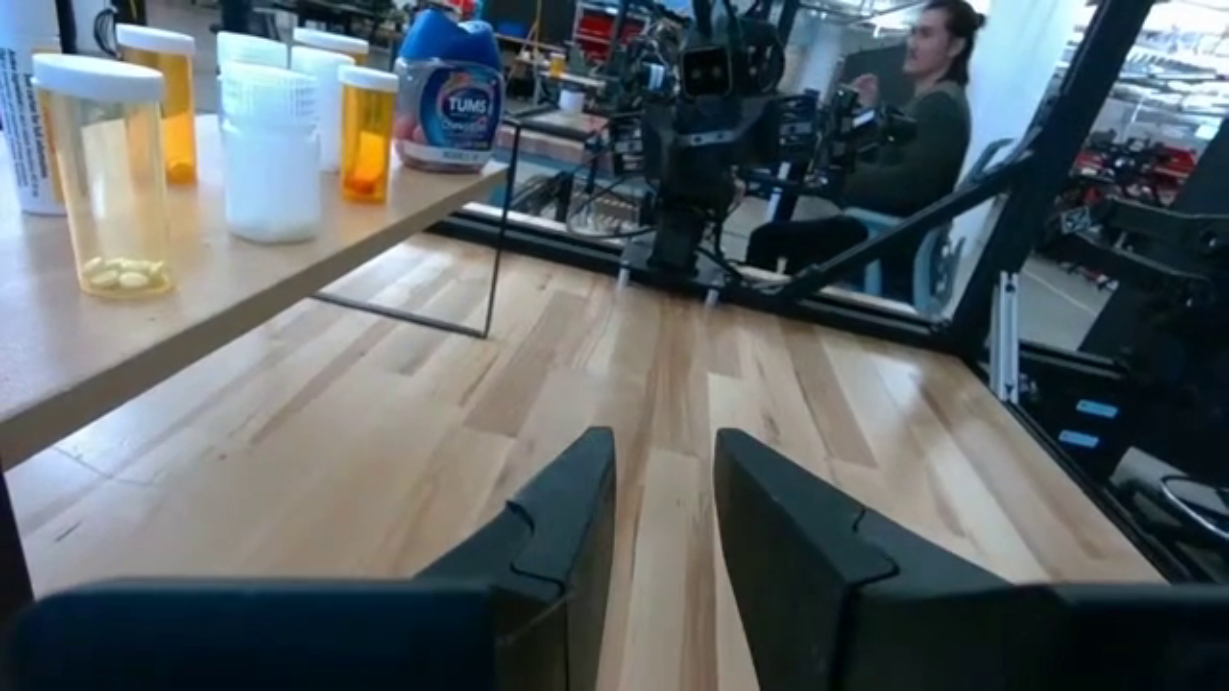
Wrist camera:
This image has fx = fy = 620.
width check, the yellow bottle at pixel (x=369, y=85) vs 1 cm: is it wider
yes
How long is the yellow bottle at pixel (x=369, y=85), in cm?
6.1
